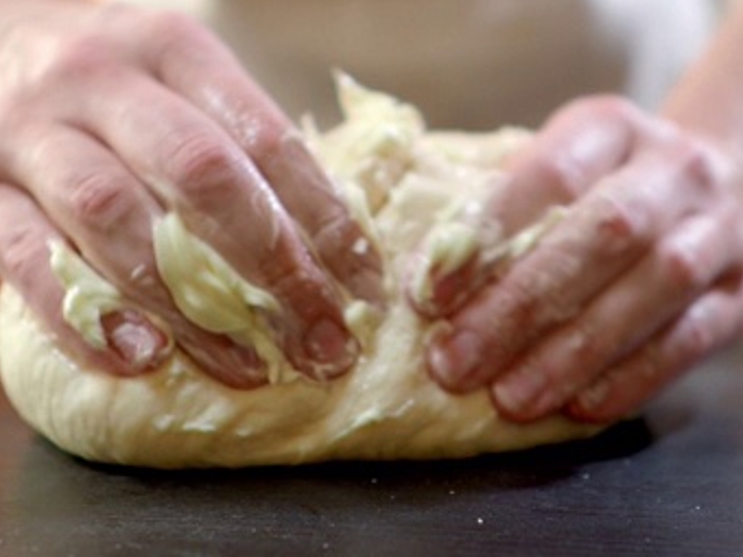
- the kneaded dough ball distance to camera (mm): 626
